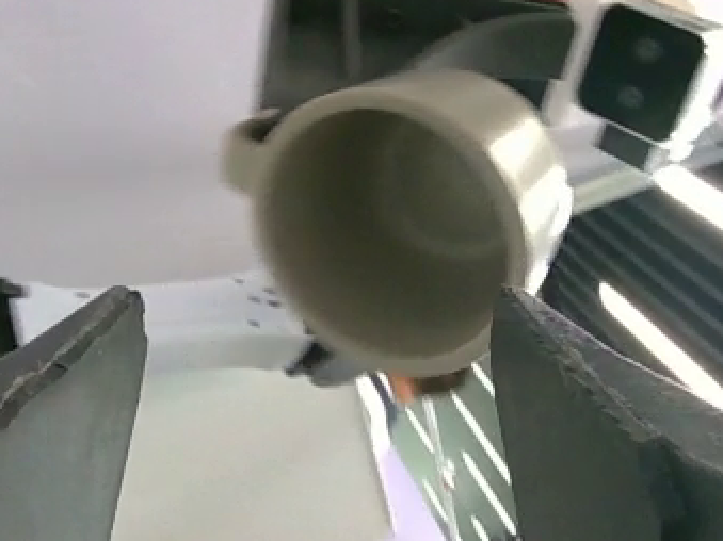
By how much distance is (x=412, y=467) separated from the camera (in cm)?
408.3

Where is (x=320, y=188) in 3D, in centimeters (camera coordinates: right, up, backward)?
(-1.0, 2.1, -21.1)

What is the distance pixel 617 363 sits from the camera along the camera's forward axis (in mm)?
107

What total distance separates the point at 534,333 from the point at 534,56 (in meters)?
0.172

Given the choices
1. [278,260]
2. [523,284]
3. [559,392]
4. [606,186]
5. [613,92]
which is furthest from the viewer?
[606,186]

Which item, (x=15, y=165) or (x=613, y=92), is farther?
(x=15, y=165)

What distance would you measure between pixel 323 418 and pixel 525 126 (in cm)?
86.4

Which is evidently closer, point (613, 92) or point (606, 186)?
point (613, 92)

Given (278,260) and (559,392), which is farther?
(278,260)

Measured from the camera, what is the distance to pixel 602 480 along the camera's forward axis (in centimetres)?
9.4

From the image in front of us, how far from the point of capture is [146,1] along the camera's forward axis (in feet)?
2.288

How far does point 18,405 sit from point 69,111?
0.700 metres

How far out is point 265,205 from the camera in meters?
0.197

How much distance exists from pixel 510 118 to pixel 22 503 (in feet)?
0.440

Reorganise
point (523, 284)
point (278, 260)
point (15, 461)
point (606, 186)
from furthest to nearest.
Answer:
point (606, 186) → point (278, 260) → point (523, 284) → point (15, 461)

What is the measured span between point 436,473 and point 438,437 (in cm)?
16.8

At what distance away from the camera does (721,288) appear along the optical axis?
2977mm

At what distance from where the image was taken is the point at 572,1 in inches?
11.77

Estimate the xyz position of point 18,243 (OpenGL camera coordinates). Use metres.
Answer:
(-0.332, 0.026, -0.792)

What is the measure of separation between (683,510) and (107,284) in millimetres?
825

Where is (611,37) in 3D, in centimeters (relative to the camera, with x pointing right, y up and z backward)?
(8.9, 8.4, -29.7)

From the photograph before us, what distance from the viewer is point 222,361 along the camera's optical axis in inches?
21.65

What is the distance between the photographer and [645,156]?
0.308 metres
